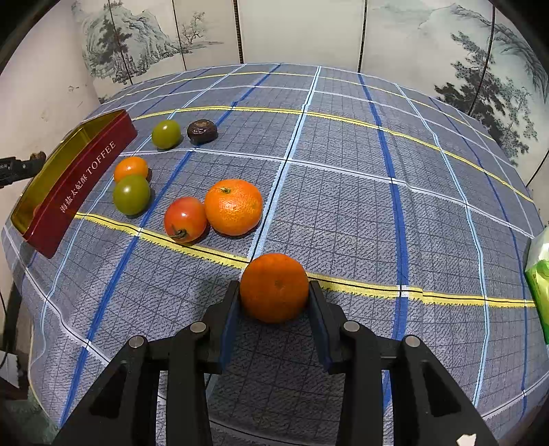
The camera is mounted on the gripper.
**Question:** Which side of the red tomato seen at (x=185, y=222), left or right from the camera's view, is farther from the orange seen at (x=273, y=282) for a hand to reach in?
**Answer:** left

**Question:** When the red tomato seen at (x=185, y=222) and the orange seen at (x=273, y=282) are slid together sideways, which edge of the orange seen at (x=273, y=282) makes contact, right or left?
**Answer:** left

